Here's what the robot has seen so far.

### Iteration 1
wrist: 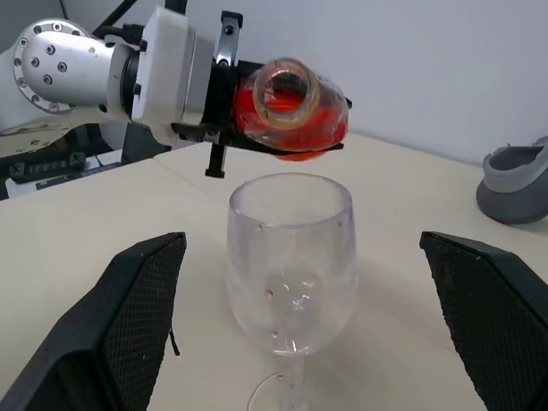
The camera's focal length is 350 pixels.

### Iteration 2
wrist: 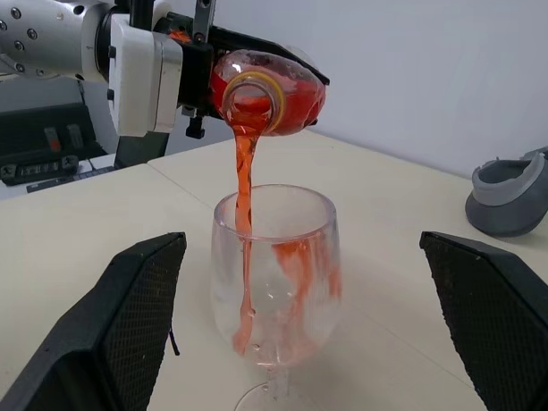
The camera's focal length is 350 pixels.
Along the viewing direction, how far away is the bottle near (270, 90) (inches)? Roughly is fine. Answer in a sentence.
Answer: The depth is 7 inches.
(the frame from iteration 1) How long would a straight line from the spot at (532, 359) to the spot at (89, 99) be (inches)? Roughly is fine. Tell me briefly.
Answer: Around 10 inches.
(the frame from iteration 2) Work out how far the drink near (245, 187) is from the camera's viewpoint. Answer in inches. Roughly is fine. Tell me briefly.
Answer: Depth: 8 inches.
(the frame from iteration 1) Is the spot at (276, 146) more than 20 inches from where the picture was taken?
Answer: no
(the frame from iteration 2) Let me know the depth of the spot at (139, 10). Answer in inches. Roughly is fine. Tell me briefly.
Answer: 7 inches or so.
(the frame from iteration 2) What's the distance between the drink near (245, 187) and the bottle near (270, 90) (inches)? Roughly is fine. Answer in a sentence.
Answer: I get 2 inches.
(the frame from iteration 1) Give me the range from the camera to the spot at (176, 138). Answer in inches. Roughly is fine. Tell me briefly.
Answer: Roughly 9 inches from the viewpoint.
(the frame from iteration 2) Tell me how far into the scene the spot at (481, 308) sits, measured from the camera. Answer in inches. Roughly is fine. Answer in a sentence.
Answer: Its depth is about 3 inches.
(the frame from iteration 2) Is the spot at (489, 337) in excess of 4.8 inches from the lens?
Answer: no
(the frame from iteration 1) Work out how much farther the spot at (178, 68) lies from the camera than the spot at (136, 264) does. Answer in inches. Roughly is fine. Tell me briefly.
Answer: Looks like 4 inches.
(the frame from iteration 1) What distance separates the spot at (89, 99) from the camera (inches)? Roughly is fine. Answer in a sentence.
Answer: It's roughly 9 inches from the lens.
